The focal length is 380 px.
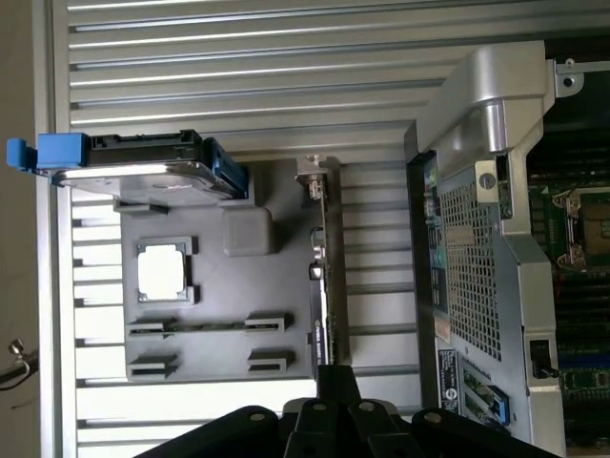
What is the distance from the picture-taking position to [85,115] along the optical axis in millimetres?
383

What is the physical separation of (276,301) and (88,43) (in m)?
0.330

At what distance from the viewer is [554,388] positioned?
0.190 metres

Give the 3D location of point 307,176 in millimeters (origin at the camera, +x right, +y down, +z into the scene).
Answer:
(2, -40, 260)

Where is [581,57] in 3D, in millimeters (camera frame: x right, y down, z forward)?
(148, -93, 197)

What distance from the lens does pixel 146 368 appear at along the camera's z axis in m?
0.336

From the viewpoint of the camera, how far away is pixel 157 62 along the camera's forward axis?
0.382 m

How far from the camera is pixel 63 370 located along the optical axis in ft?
1.230

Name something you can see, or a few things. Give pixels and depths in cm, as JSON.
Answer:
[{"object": "gpu", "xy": [325, 277], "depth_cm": 28.5}, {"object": "holder", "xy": [239, 315], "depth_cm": 36.1}]

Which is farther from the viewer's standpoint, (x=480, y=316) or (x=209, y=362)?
(x=209, y=362)

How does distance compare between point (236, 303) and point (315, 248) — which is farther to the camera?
point (236, 303)

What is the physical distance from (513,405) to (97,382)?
372 millimetres

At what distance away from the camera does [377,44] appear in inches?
14.72

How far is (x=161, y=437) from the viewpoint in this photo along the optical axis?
1.210 ft

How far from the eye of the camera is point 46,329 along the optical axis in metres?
0.376

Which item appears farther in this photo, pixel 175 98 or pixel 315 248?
pixel 175 98

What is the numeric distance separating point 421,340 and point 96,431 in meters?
0.334
